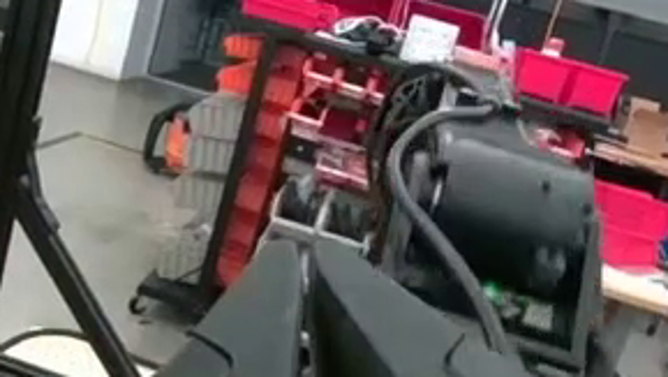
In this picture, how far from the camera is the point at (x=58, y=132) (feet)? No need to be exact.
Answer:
15 ft.
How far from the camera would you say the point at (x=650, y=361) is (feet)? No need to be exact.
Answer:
11 ft.
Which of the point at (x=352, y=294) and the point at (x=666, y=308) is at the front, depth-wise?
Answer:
The point at (x=352, y=294).
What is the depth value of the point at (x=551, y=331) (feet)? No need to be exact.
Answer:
1 ft.
